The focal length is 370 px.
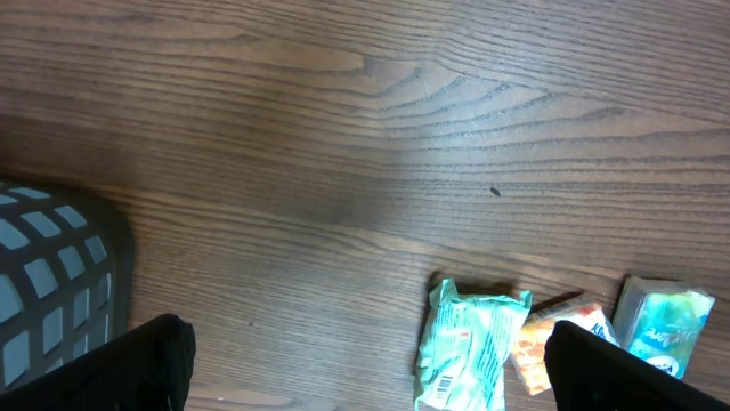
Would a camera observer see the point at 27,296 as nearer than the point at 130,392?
No

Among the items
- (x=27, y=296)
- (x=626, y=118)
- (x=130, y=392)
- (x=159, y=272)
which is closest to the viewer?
(x=130, y=392)

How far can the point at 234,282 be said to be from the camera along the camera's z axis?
294 millimetres

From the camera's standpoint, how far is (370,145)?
267 mm

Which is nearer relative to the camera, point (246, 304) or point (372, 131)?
point (372, 131)

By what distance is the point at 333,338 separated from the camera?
0.305 m

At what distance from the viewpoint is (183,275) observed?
0.293 m

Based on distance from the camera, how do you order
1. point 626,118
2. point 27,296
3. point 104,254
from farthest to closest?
1. point 626,118
2. point 104,254
3. point 27,296

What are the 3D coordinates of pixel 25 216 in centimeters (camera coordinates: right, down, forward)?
(-19.0, 0.5, 20.4)

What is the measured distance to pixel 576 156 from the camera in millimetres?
267

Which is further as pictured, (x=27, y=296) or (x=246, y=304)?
(x=246, y=304)

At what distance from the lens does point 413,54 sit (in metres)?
0.252

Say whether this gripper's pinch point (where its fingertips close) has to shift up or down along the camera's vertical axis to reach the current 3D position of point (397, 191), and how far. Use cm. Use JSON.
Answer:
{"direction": "up", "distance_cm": 4.5}

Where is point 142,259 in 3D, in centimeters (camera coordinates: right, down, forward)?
(-17.8, 4.2, 29.1)

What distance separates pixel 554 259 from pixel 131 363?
0.287 m

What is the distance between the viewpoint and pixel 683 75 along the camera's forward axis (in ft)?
0.829

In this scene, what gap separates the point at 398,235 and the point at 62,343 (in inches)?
8.51

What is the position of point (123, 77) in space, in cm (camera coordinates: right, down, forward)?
(-17.1, -9.1, 25.8)

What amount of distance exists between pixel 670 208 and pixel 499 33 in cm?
18.4

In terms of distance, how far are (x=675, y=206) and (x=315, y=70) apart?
0.284 m

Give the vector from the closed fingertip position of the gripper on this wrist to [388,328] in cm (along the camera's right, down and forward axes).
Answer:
(1.9, 6.5, 20.7)

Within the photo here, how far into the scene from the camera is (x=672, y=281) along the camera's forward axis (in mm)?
290

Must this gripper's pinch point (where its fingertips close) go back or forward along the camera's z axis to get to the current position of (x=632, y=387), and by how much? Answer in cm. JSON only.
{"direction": "back", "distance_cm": 2.9}

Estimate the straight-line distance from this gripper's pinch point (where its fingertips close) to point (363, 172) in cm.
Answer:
18.6

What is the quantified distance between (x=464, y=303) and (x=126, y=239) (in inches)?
10.00

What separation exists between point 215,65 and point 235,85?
0.061ft

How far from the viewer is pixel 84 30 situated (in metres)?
0.251
